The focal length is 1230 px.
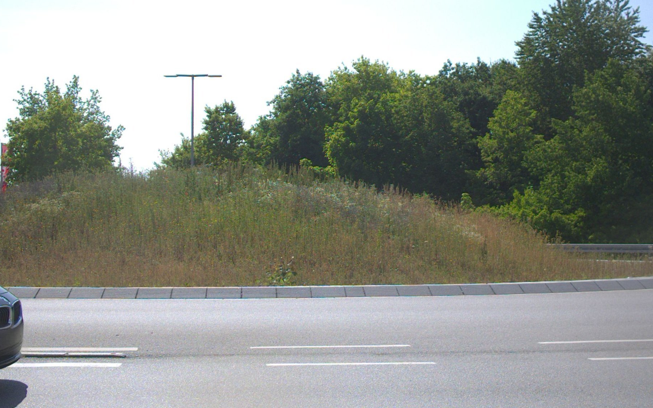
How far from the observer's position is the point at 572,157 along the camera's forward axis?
5690 cm

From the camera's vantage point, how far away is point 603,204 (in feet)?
175

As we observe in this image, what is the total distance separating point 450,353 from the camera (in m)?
11.8

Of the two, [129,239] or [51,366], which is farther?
[129,239]

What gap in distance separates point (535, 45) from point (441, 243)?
51899 millimetres

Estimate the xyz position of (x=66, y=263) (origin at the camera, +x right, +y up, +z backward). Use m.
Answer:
(-5.30, -1.22, -25.15)

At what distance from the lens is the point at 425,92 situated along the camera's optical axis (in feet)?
237

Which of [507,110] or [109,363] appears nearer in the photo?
[109,363]

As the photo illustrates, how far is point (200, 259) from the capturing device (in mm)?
23375

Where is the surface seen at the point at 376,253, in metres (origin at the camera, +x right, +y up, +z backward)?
(0.98, -0.97, -24.11)

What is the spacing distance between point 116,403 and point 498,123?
65.1m

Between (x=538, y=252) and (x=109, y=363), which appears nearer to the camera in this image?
(x=109, y=363)

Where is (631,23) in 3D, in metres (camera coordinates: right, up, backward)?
(17.86, 10.52, -72.34)

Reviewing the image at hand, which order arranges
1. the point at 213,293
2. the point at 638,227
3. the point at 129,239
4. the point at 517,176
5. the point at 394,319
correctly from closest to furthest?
the point at 394,319
the point at 213,293
the point at 129,239
the point at 638,227
the point at 517,176

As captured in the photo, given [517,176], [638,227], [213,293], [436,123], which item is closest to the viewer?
[213,293]

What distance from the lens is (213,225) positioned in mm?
26077

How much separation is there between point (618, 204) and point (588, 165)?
4479 millimetres

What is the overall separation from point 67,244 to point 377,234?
261 inches

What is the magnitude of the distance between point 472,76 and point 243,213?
53350mm

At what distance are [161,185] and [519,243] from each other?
9.13 meters

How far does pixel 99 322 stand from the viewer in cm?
1455

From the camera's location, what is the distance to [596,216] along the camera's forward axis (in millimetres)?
52971

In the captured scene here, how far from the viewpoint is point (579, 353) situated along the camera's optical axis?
12.0 meters
